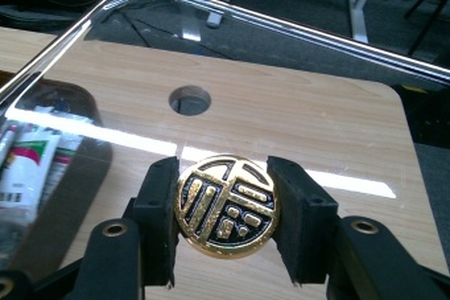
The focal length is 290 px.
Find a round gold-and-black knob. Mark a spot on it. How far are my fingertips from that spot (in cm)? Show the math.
Where the fingertips would meet: pixel (221, 175), depth ≈ 11.2 cm
Round gold-and-black knob: pixel (227, 205), depth ≈ 8.6 cm
Ahead = object depth − fingertip depth = 8.6 − 11.2 = -2.6 cm
Right of the fingertips ≈ 0.0 cm
Down from the fingertips ≈ 0.8 cm
Distance = √(ahead² + right² + down²) = √((-2.6)² + 0.0² + 0.8²) = 2.7 cm
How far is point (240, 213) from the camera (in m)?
0.09
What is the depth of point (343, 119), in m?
0.33
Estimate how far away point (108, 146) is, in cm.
28.4
